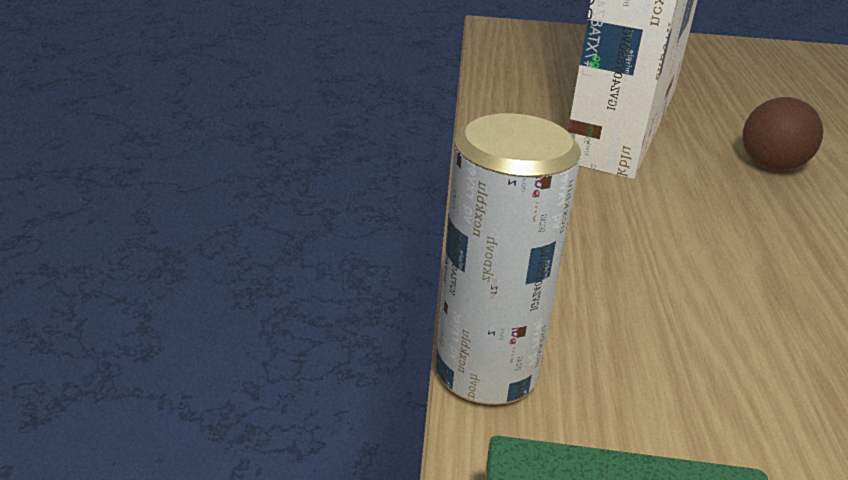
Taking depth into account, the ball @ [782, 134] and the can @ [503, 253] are 349 millimetres apart.
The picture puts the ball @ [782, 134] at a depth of 568 millimetres.
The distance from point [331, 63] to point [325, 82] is 164 millimetres.
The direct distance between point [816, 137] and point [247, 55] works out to 2214 millimetres.
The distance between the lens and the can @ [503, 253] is 321 millimetres.
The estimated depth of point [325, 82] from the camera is 2377 millimetres.
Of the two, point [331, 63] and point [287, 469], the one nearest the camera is point [287, 469].
